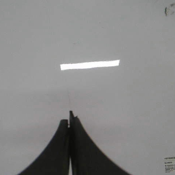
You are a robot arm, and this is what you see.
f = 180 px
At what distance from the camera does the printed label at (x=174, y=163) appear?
That's 292mm.

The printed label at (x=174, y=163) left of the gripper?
no

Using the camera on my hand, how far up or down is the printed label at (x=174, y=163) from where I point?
Should be 153mm down.

